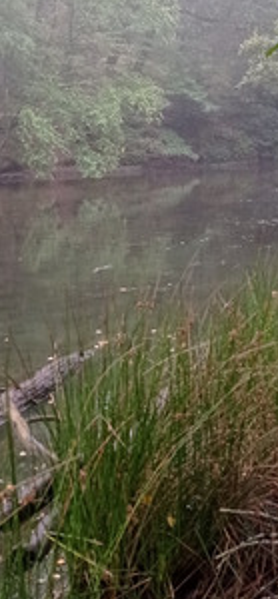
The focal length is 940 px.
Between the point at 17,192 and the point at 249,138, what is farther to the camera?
the point at 249,138

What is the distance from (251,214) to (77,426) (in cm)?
1348

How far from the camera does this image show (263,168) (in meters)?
26.4

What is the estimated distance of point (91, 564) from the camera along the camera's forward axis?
2351 mm

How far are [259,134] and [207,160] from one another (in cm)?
190

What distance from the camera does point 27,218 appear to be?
15732mm

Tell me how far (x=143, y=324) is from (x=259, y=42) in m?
11.0

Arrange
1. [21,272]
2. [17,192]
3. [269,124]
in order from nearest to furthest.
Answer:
[21,272]
[17,192]
[269,124]

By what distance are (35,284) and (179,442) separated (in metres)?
7.53

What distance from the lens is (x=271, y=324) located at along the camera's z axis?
342 cm

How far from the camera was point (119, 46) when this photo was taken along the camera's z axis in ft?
75.6

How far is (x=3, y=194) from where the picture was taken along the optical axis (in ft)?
62.7

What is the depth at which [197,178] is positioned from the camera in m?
23.7

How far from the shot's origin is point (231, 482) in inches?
103

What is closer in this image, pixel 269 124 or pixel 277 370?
pixel 277 370

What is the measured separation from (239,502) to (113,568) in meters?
0.42

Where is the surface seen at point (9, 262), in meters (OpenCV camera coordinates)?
(-1.55, -0.45, 11.32)

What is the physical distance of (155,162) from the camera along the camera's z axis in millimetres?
25609

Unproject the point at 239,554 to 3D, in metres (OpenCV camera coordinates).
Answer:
(0.28, 0.70, 2.61)

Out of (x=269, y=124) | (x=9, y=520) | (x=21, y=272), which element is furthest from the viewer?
(x=269, y=124)

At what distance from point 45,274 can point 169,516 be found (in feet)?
27.0

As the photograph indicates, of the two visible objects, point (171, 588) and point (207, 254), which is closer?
point (171, 588)

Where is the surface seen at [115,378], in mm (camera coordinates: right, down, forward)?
(-67, 222, 2671)
